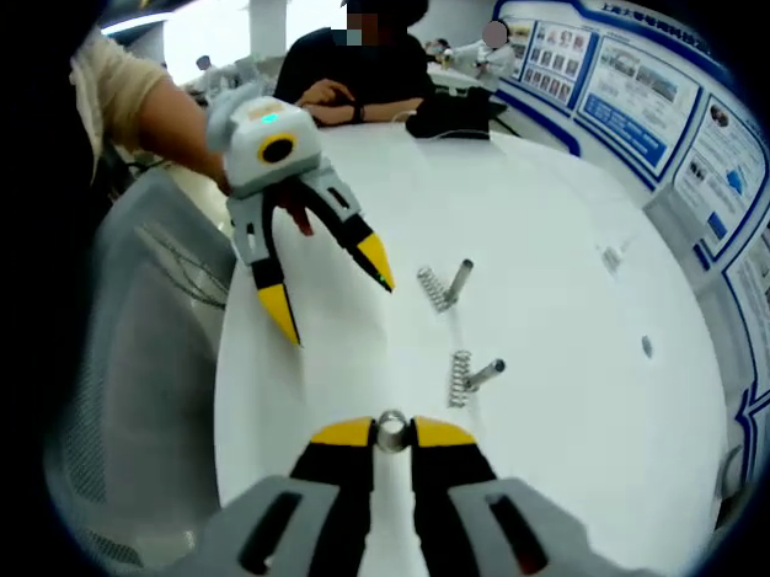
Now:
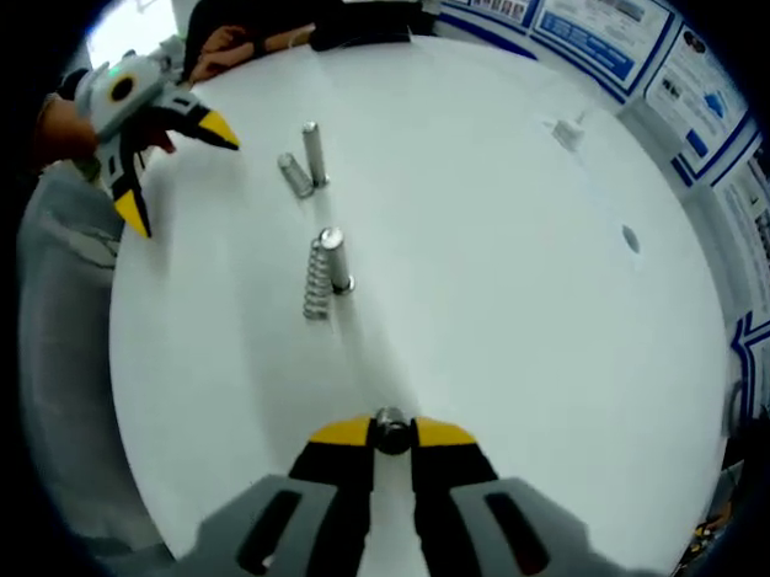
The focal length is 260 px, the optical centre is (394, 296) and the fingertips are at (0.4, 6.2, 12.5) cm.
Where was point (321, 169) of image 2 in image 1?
[460, 291]
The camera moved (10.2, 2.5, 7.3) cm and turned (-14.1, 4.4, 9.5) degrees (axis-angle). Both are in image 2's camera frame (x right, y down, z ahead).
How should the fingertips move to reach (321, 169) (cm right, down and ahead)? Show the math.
Same point in image 1: (460, 291)
Lens distortion: too large to triangulate
Depth by eye ≈ 17.8 cm
Right of the camera ≈ -5.6 cm
Down from the camera ≈ -9.9 cm
From the fingertips = (right, down, depth) − fingertips = (-5.6, -9.9, 17.8) − (0.4, 6.2, 12.5) = (-6.0, -16.1, 5.3) cm
Between the fingers? no
